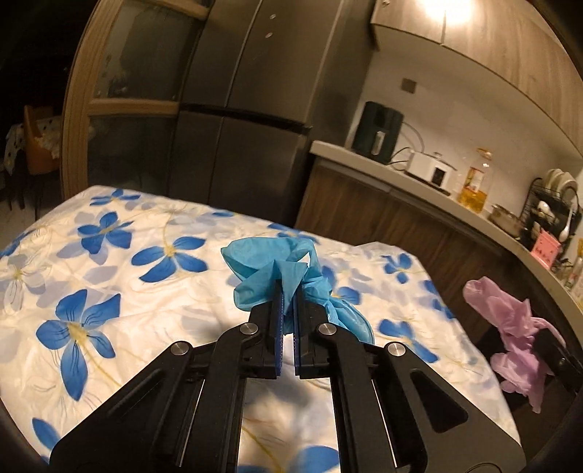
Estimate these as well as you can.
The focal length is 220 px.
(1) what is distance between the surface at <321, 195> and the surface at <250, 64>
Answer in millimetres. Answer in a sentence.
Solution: The segment joining the surface at <321, 195> and the surface at <250, 64> has a length of 614 mm.
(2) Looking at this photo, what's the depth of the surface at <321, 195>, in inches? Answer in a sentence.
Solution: The distance between the lens and the surface at <321, 195> is 34.5 in.
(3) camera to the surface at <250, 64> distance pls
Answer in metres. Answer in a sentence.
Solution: The surface at <250, 64> has a depth from the camera of 0.678 m.
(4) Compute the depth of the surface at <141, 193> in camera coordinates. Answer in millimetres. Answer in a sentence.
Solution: The estimated depth of the surface at <141, 193> from the camera is 368 mm.
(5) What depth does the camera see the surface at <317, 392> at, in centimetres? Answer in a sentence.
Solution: The distance between the lens and the surface at <317, 392> is 14.9 cm.
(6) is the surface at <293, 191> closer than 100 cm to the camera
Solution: Yes.
